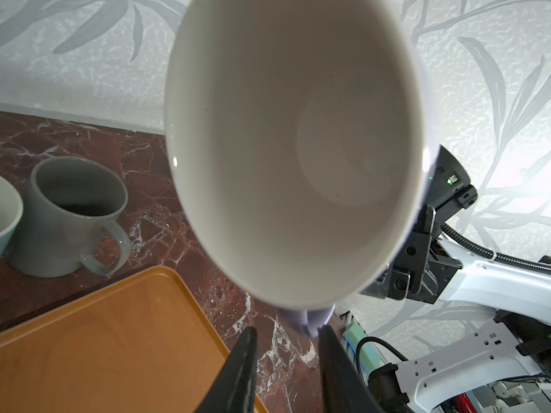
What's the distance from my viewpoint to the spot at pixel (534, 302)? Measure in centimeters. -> 26.2 centimeters.
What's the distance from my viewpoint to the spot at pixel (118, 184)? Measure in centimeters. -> 29.2 centimeters.
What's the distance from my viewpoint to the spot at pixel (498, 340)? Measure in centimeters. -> 33.3 centimeters.
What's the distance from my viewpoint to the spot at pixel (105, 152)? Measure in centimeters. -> 45.8 centimeters.
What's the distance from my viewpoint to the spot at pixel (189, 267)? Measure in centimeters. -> 43.4 centimeters.
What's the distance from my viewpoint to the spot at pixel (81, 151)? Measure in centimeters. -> 42.0 centimeters.
